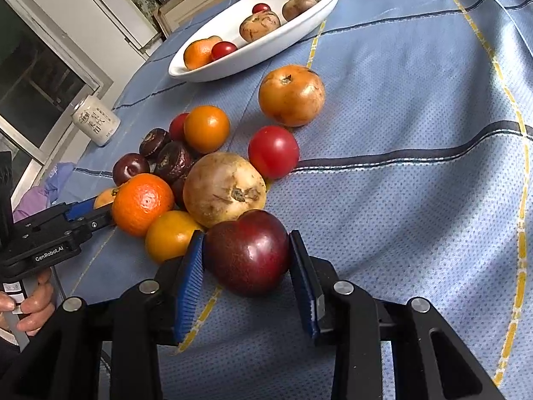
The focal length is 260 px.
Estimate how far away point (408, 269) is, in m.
0.085
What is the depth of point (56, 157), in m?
1.106
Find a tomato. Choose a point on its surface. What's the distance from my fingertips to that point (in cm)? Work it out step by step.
Where the fingertips would meet: pixel (249, 243), depth ≈ 12.9 cm
Tomato: pixel (272, 151), depth ≈ 14.8 cm
Forward = object depth − fingertip depth = 14.8 − 12.9 = 1.9 cm
Right of the fingertips ≈ 1.3 cm
Down from the fingertips ≈ -4.8 cm
Distance = √(forward² + right² + down²) = √(1.9² + 1.3² + (-4.8)²) = 5.3 cm
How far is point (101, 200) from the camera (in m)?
0.226
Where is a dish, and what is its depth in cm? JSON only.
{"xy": [289, 27], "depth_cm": 20.8}
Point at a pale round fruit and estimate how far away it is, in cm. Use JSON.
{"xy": [224, 189], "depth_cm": 13.4}
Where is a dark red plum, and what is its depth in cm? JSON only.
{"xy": [248, 250], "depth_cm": 10.3}
